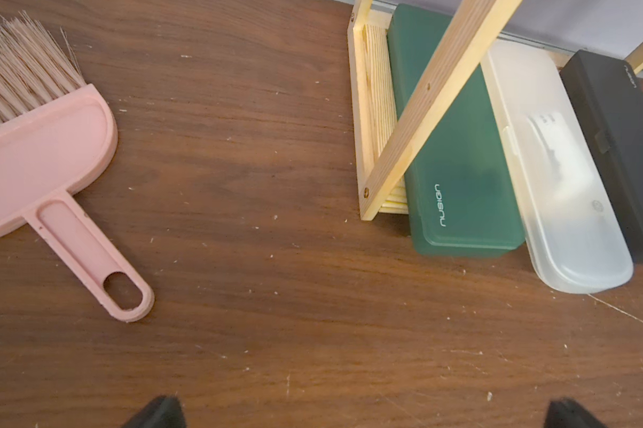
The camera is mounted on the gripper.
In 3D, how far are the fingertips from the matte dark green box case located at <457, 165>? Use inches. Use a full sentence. The matte dark green box case located at <457, 165> is located 6.8 in from the end effector's fingertips.
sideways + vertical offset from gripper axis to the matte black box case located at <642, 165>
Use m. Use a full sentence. Move the gripper 0.233 m to the right and 0.026 m down.
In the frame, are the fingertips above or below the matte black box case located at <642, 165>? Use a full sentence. In the frame, the fingertips are below the matte black box case located at <642, 165>.
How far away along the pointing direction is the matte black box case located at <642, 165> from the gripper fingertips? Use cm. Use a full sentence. The matte black box case located at <642, 165> lies ahead of the gripper tips, along the gripper axis, by 21.9 cm.
